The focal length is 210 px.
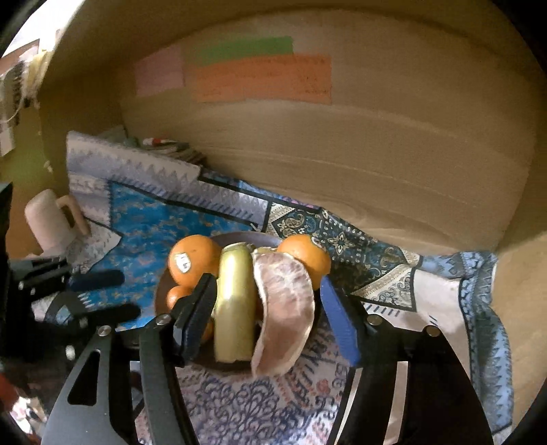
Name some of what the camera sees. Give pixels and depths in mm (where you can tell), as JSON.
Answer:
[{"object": "peeled pink segment", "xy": [287, 308], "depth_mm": 161}, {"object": "pale mug", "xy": [55, 223]}, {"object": "yellow-green pomelo wedge", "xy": [236, 301], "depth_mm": 166}, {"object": "sticker", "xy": [183, 262], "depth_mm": 206}, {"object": "dark bowl", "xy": [161, 301], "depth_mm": 208}]

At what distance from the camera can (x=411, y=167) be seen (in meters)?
0.207

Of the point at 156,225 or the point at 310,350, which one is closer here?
the point at 310,350

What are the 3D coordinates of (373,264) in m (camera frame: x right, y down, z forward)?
(0.150, 0.053, 0.272)

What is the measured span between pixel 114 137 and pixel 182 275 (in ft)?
1.304

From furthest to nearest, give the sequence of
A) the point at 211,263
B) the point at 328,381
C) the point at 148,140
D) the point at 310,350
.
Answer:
the point at 148,140
the point at 211,263
the point at 310,350
the point at 328,381

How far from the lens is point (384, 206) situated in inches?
10.03

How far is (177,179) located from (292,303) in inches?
8.86

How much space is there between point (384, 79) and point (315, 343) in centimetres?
29.3

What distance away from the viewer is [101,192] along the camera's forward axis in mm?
257

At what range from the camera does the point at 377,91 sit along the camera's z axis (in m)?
0.178

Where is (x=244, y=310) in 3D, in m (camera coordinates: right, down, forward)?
(-0.019, 0.069, 0.163)

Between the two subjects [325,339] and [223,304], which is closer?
[223,304]

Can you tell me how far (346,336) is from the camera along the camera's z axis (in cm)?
7.1

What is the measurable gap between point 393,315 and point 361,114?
24.0 centimetres

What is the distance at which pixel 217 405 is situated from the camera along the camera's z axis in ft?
0.439

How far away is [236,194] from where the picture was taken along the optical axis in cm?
32.6

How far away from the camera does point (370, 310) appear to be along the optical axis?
21.1 centimetres
